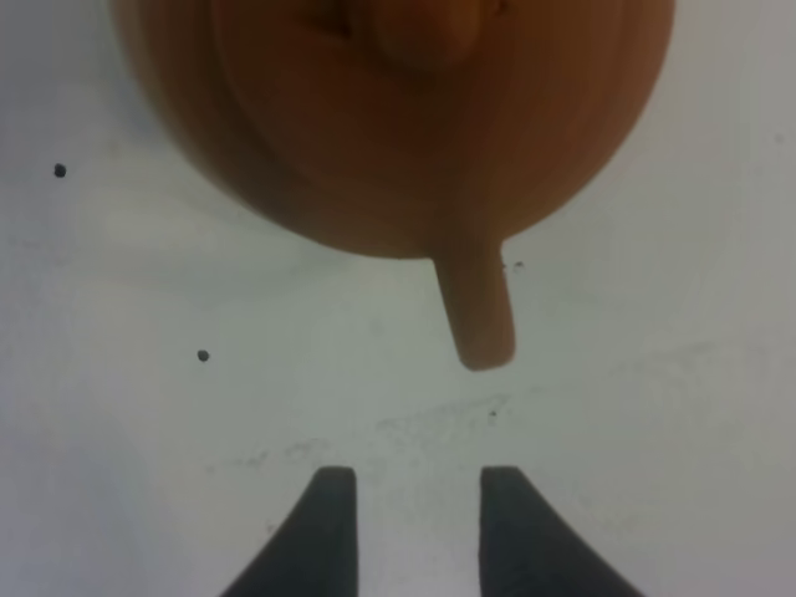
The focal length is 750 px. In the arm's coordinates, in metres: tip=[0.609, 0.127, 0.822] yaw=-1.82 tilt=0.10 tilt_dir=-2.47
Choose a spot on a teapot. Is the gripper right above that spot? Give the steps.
Teapot: pixel (398, 112)
Going straight down, the gripper lands at: (390, 277)
Offset right in the image ≈ -0.002 m
Offset up in the image ≈ 0.058 m
Image right, in the arm's axes = (cos(yaw), sin(yaw)) = (cos(-1.82), sin(-1.82)) = (-0.247, -0.969)
Image up, in the arm's axes = (-sin(yaw), cos(yaw)) = (0.969, -0.247)
Move = offset right · image right + offset up · image up = -0.002 · (-0.247, -0.969) + 0.058 · (0.969, -0.247) = (0.057, -0.012) m
New position = tip + move = (0.609, 0.127) + (0.057, -0.012) = (0.666, 0.115) m
Length of the move = √(0.057² + (-0.012)²) = 0.058 m
Lined up (within 0.02 m)? 0.058 ≥ 0.02, so no
